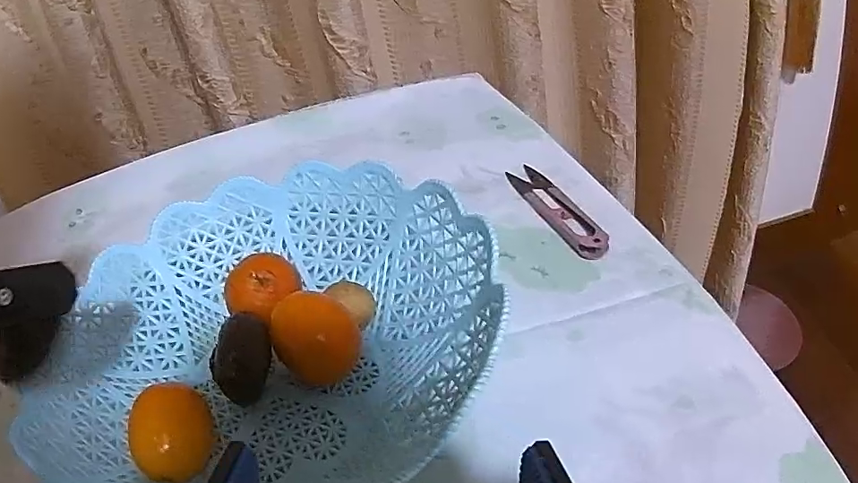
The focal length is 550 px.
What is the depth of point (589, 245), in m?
0.270
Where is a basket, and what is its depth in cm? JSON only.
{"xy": [443, 301], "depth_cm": 23.3}
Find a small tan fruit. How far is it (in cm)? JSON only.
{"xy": [351, 301], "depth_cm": 24.5}
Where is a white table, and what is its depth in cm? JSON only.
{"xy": [659, 427], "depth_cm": 19.4}
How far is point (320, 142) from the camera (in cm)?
42.5
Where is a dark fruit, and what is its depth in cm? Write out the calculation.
Position in the image: (240, 359)
Edge pixels: (229, 400), (256, 317)
Apparent size = √((256 - 229)² + (400 - 317)²) = 87 px
Physical size ≈ 3.8 cm
Depth = focal length × physical size / apparent size = 550 × 3.8 / 87 = 24.0 cm
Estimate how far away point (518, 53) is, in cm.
64.5
